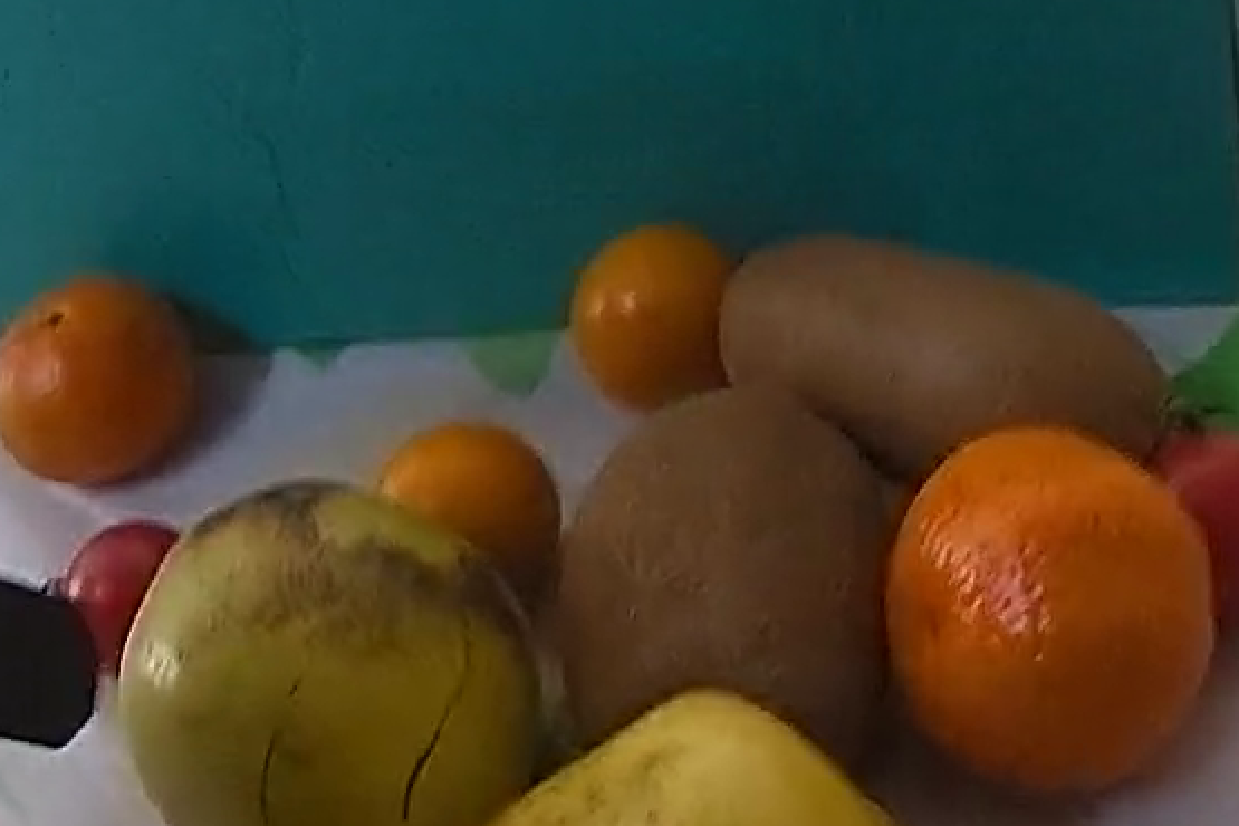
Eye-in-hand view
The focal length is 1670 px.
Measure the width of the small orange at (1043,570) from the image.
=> 41 mm
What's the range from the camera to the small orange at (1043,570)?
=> 204 mm
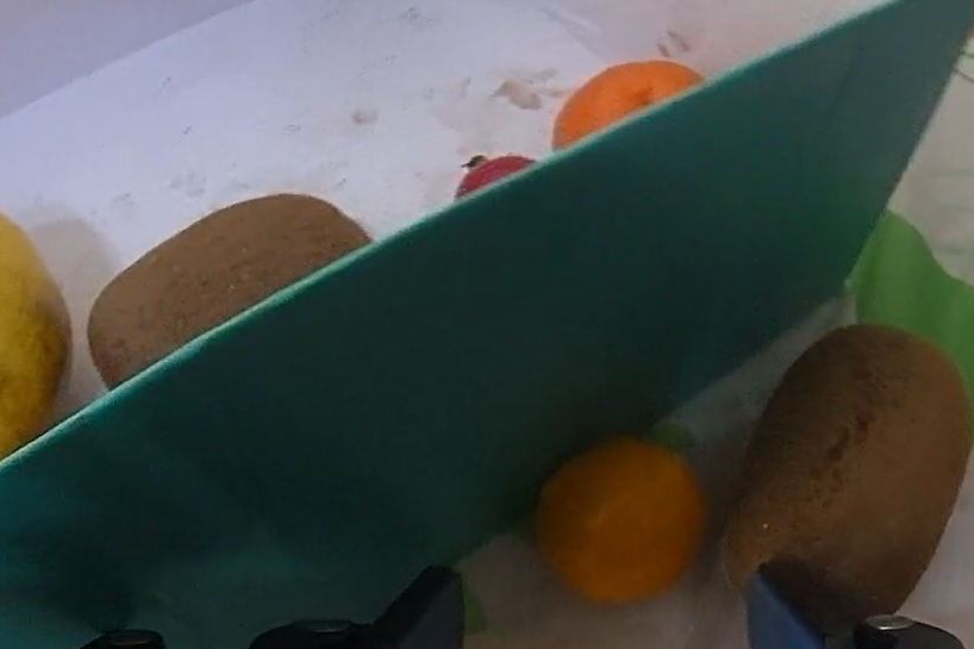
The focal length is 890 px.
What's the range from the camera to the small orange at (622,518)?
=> 166 mm
